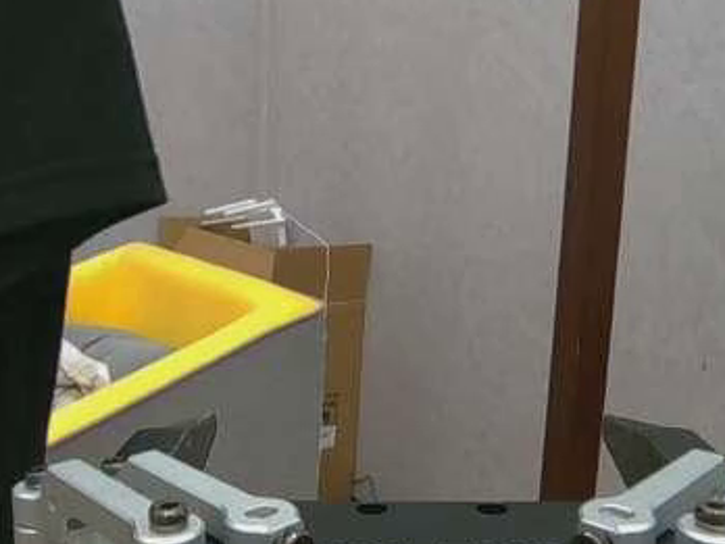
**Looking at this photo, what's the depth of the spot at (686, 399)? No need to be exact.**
Roughly 151 centimetres.

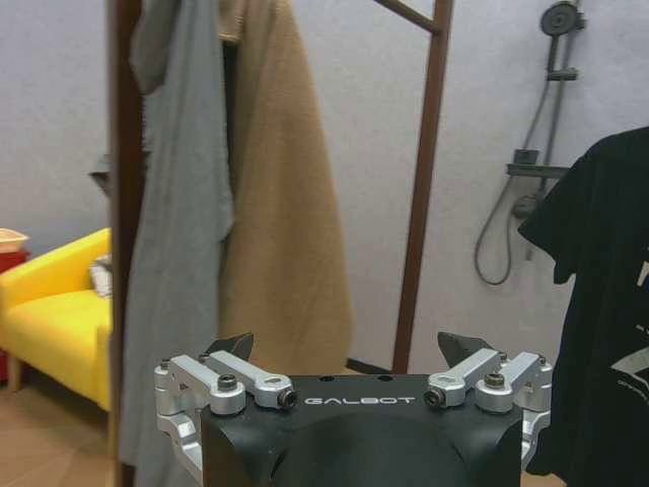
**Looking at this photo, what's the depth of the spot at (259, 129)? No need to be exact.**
Roughly 44 centimetres.

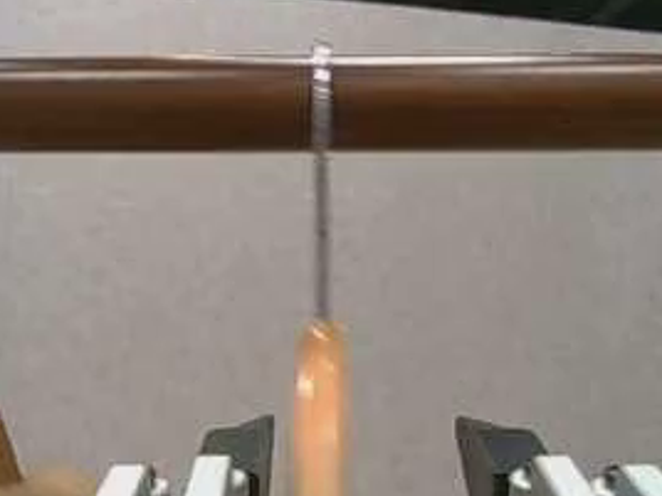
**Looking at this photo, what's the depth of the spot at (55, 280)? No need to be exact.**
Roughly 181 centimetres.

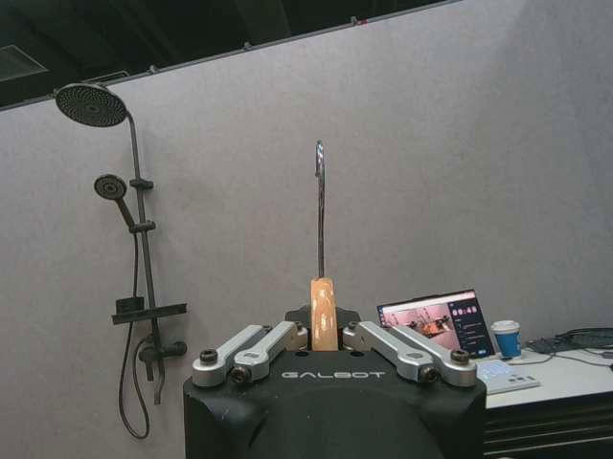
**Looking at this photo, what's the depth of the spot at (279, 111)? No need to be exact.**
Roughly 164 centimetres.

